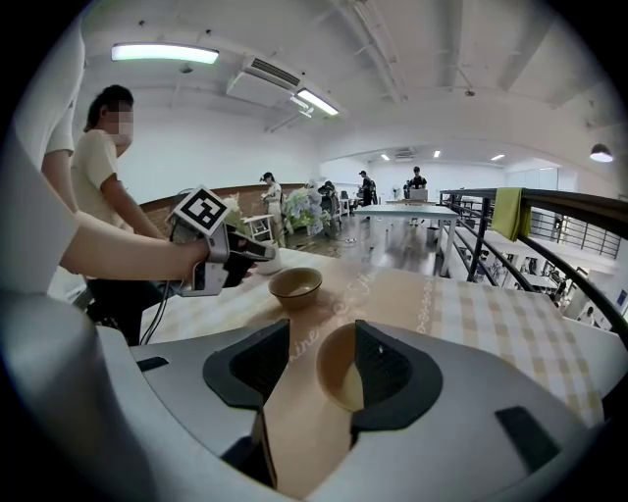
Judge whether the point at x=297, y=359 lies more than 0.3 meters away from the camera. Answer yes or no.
No
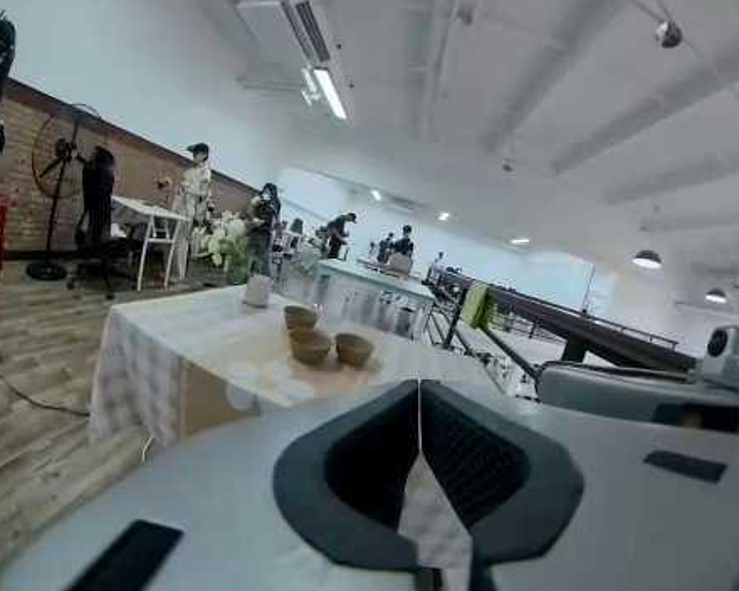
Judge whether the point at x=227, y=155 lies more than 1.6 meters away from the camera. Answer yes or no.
Yes
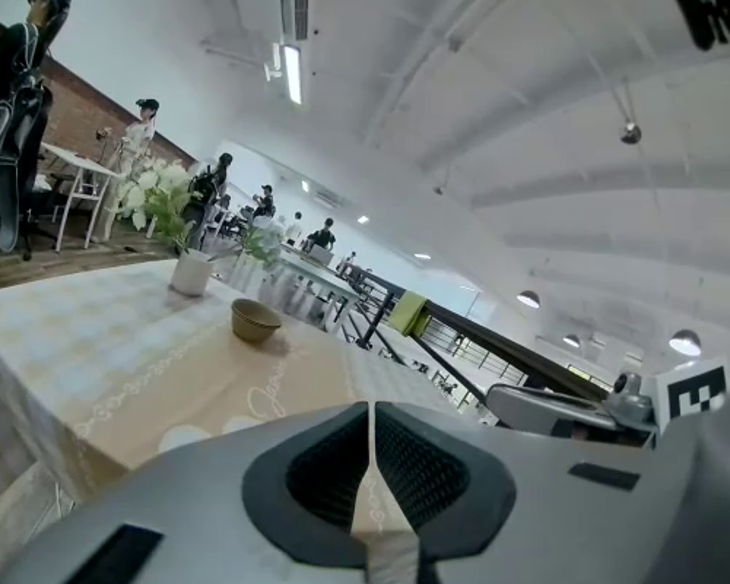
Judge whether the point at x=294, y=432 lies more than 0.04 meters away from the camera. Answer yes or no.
Yes
